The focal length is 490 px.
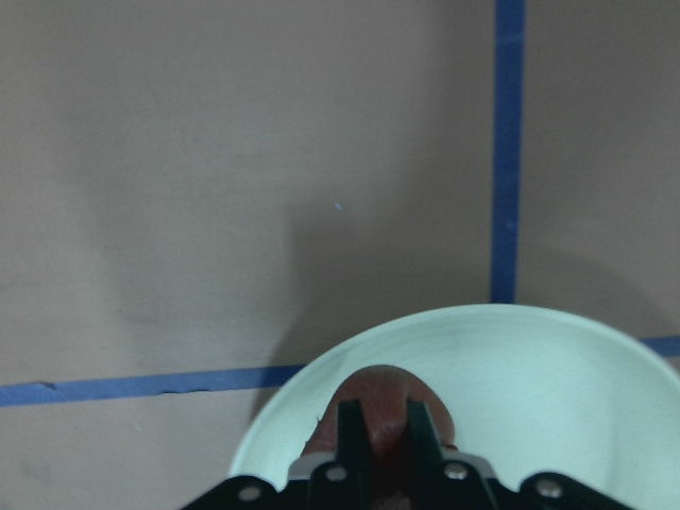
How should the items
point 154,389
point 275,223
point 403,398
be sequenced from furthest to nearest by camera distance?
point 154,389 → point 275,223 → point 403,398

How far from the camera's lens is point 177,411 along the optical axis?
0.212 metres

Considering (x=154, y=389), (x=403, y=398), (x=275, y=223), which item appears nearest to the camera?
(x=403, y=398)

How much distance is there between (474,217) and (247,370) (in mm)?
110

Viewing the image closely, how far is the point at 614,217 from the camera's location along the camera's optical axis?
182mm

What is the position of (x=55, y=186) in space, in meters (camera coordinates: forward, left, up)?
(0.180, 0.105, 0.026)

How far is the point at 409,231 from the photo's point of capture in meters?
0.184

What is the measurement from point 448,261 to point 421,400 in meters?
0.053

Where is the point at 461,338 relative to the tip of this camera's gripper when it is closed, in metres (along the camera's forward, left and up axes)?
(0.029, -0.033, 0.026)

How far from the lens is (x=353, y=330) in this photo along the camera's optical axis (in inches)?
7.81

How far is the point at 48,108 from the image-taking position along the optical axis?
17.1cm

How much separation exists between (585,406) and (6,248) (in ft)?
0.781

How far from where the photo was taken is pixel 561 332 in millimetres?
190

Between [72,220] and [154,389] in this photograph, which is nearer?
[72,220]

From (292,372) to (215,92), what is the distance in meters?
0.113

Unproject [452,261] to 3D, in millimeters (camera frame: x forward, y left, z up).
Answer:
(188, -42, -2)

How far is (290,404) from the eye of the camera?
197mm

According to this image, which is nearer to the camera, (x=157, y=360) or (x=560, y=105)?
(x=560, y=105)

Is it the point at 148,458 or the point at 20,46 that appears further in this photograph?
the point at 148,458

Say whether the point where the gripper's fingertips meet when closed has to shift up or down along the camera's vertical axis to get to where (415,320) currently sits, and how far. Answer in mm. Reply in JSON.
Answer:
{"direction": "up", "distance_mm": 33}

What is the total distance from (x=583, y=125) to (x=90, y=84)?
0.171 metres

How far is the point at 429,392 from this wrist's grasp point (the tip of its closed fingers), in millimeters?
28

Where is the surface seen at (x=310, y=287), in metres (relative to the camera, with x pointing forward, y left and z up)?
(0.192, 0.013, -0.012)

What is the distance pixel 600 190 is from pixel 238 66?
0.136 m

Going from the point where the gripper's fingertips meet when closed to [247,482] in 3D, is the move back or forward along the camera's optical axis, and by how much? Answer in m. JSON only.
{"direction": "back", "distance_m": 0.053}

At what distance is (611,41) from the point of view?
6.42 inches

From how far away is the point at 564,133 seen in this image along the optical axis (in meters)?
0.173
